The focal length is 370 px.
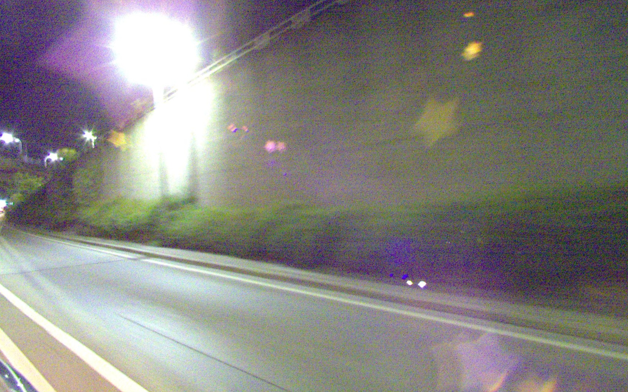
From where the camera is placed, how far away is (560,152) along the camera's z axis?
560 centimetres

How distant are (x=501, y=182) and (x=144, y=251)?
29.3ft

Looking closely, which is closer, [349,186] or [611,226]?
[611,226]

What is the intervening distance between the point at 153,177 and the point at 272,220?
28.9 ft

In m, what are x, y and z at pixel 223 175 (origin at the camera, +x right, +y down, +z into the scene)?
(-2.79, -0.61, 11.50)

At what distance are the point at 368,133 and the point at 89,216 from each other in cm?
1437

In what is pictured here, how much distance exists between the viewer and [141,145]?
1555 cm

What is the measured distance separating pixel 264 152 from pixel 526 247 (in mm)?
6960

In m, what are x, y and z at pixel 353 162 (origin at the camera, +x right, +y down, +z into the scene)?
(0.86, -0.70, 8.12)

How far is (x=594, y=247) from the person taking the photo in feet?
14.5

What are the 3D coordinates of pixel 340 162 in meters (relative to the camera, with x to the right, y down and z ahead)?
(0.60, -0.73, 8.40)

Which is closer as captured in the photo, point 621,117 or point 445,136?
point 621,117

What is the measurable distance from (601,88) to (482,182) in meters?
2.00

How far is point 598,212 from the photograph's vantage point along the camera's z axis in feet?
14.4

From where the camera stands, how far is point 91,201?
1839 centimetres

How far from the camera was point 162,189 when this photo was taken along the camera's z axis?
41.6ft

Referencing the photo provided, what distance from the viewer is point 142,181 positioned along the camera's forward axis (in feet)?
51.2

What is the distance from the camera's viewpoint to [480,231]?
519 cm

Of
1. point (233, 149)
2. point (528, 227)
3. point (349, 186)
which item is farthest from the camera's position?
point (233, 149)

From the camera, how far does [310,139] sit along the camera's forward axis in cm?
896

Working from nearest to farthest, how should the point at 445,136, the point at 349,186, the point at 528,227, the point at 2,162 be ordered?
the point at 528,227 → the point at 445,136 → the point at 349,186 → the point at 2,162

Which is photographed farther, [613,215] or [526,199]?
[526,199]

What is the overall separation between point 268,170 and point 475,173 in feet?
17.8
